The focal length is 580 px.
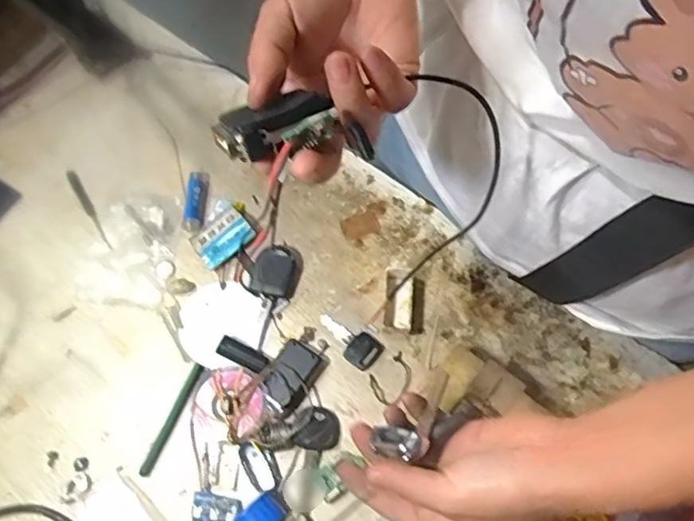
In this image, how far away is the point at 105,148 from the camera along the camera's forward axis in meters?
0.489

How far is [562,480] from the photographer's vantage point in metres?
0.267

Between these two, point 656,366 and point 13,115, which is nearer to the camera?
point 656,366

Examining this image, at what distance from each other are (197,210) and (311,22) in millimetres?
237

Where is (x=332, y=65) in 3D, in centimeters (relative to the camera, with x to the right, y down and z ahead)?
(-0.6, -7.8, 23.1)

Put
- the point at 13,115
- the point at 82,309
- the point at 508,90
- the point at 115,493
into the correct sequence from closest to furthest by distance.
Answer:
1. the point at 508,90
2. the point at 115,493
3. the point at 82,309
4. the point at 13,115

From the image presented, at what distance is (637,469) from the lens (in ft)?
0.840

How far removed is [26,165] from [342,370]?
31.7 centimetres

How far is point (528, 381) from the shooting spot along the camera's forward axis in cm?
41.7

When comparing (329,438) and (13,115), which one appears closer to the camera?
(329,438)

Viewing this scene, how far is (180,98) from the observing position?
0.506 metres

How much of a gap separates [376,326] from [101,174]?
0.853ft

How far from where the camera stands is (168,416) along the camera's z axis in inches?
16.27

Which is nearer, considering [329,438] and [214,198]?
[329,438]

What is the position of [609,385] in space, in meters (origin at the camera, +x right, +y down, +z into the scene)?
(0.187, 0.089, 0.412)

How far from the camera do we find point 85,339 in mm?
440

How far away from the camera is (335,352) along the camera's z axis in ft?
1.395

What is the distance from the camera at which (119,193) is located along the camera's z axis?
1.554ft

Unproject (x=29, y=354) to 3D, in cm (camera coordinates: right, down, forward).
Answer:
(-23.6, 7.0, 43.0)

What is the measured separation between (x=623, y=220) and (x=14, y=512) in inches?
16.74

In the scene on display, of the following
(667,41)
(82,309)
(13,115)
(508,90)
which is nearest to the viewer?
(667,41)

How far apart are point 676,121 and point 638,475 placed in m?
0.154

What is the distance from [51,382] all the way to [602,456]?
0.371 m
